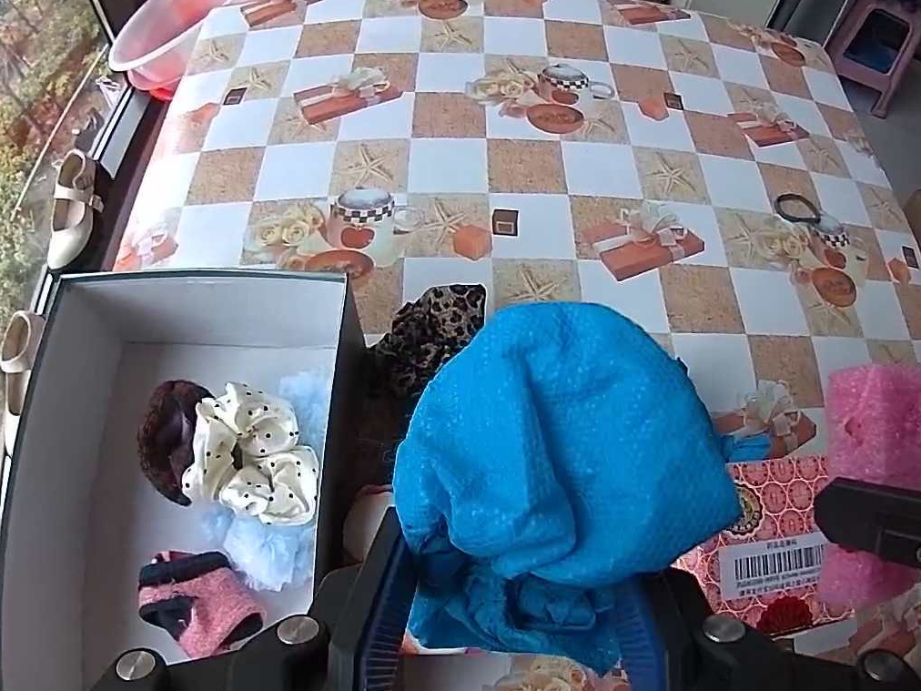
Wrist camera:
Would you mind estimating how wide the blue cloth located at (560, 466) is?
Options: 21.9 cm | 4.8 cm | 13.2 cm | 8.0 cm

4.8 cm

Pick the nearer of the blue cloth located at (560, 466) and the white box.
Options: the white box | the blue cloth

the blue cloth

